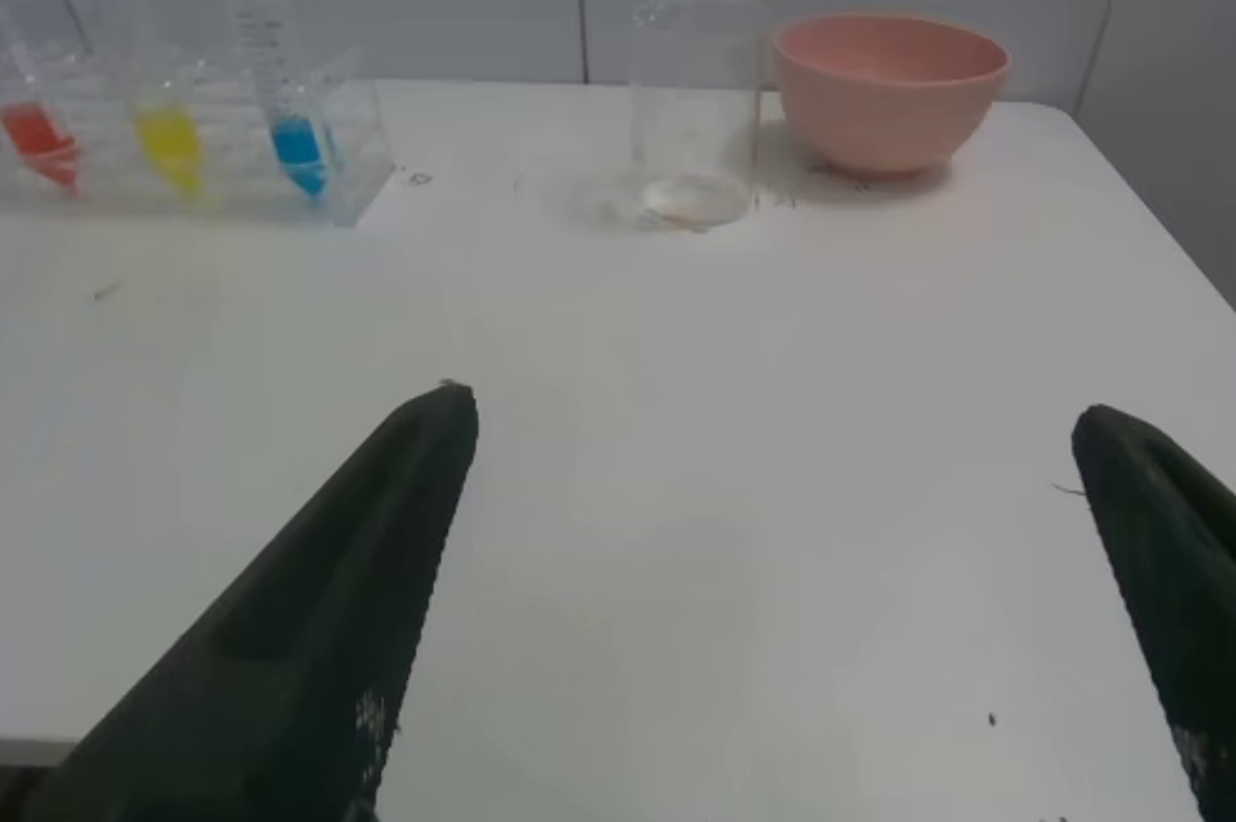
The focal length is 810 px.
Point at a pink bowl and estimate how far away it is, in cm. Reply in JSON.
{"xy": [888, 61], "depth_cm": 56.9}
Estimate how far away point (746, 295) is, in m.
0.416
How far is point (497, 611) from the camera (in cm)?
26.6
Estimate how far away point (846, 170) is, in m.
0.535
